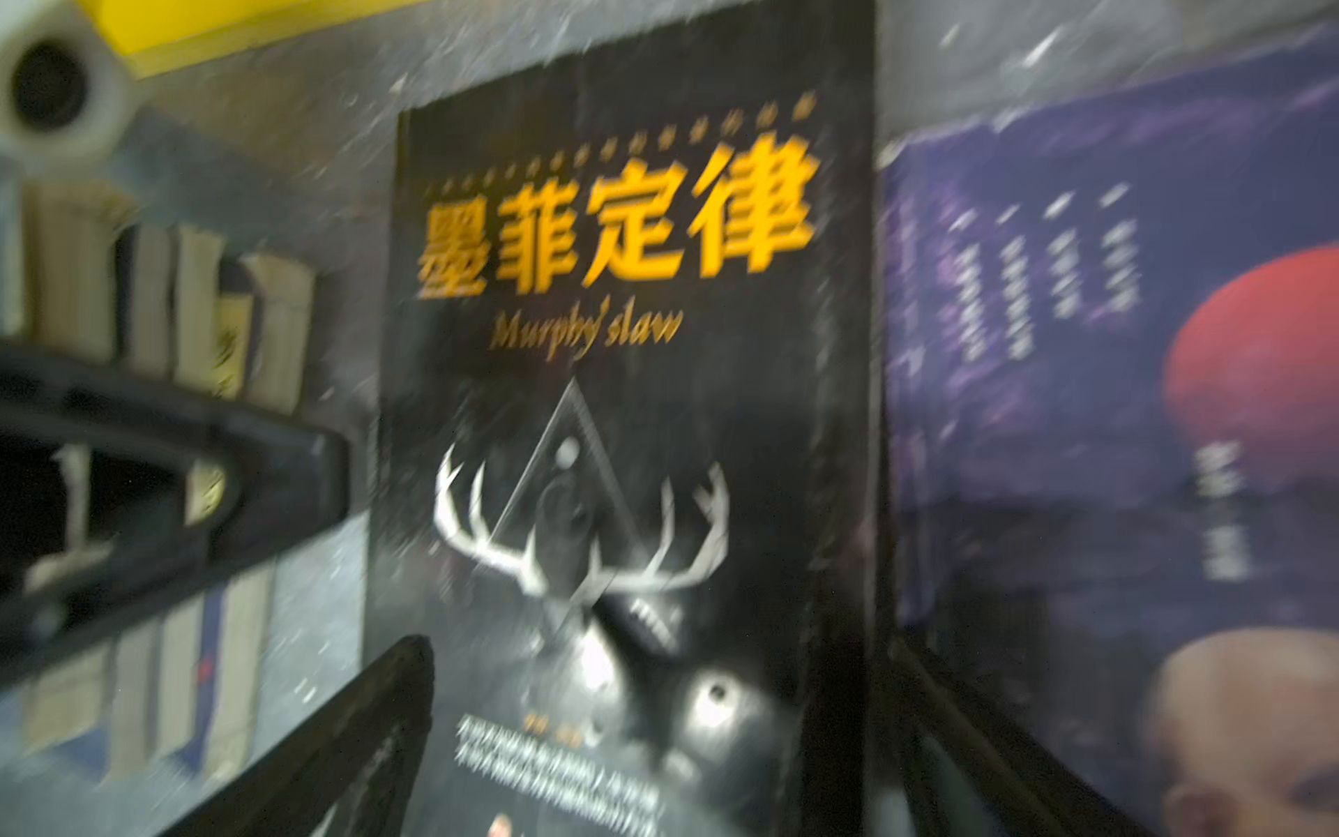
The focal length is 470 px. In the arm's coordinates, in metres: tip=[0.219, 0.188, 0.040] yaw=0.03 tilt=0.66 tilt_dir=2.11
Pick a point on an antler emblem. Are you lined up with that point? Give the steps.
Antler emblem: at (600, 577)
Going straight down, the gripper lands at: (692, 637)
Error right in the image ≈ -0.026 m
Error up in the image ≈ 0.012 m
Image right, in the arm's axes = (cos(yaw), sin(yaw)) = (cos(0.03), sin(0.03)) = (1.000, 0.030)
Image up, in the arm's axes = (-sin(yaw), cos(yaw)) = (-0.030, 1.000)
Move = error right × image right + error up × image up = -0.026 × (1.000, 0.030) + 0.012 × (-0.030, 1.000) = (-0.026, 0.011) m
Target = tip + move = (0.219, 0.188) + (-0.026, 0.011) = (0.193, 0.199) m
Distance to move = √((-0.026)² + 0.011²) = 0.028 m
Lined up (within 0.02 m)? 0.028 ≥ 0.02, so no
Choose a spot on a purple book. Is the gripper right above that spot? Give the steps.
Purple book: at (1130, 405)
Going straight down, the gripper lands at: (692, 637)
Error right in the image ≈ 0.091 m
Error up in the image ≈ 0.051 m
Image right, in the arm's axes = (cos(yaw), sin(yaw)) = (cos(0.03), sin(0.03)) = (1.000, 0.030)
Image up, in the arm's axes = (-sin(yaw), cos(yaw)) = (-0.030, 1.000)
Move = error right × image right + error up × image up = 0.091 × (1.000, 0.030) + 0.051 × (-0.030, 1.000) = (0.089, 0.054) m
Target = tip + move = (0.219, 0.188) + (0.089, 0.054) = (0.308, 0.242) m
Distance to move = √(0.089² + 0.054²) = 0.104 m
Lined up (within 0.02 m)? 0.104 ≥ 0.02, so no
